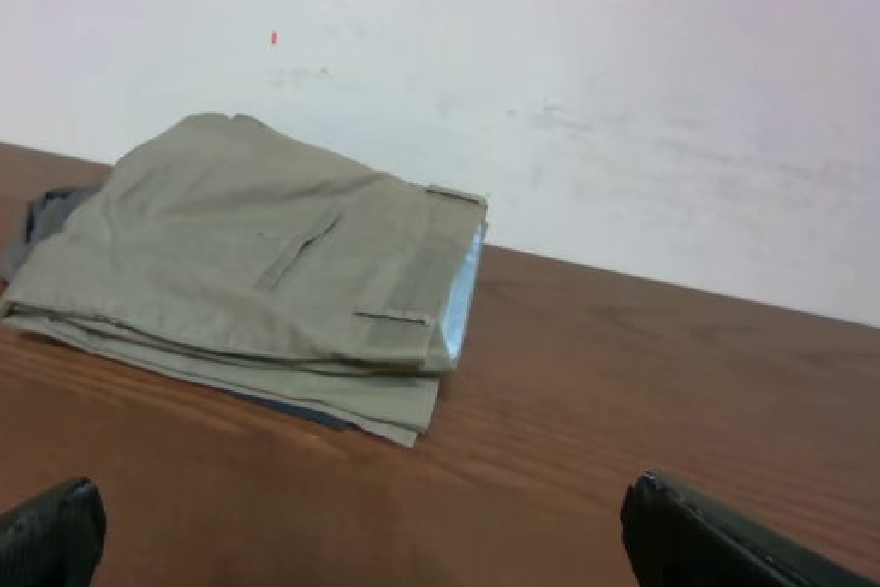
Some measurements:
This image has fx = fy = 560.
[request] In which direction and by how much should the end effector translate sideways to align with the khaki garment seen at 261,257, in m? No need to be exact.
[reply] 0.07 to the left
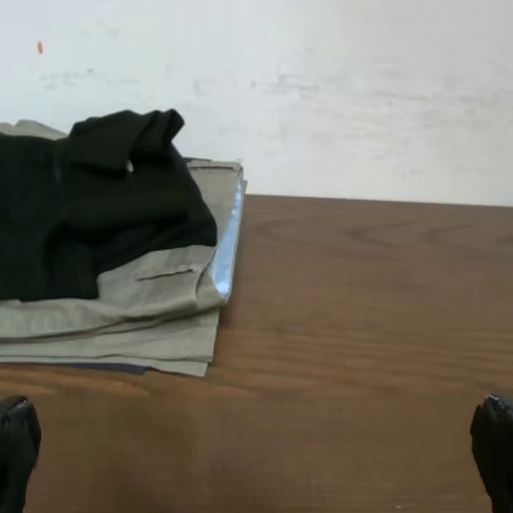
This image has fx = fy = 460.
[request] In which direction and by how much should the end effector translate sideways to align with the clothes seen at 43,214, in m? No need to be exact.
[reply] 0.16 to the left
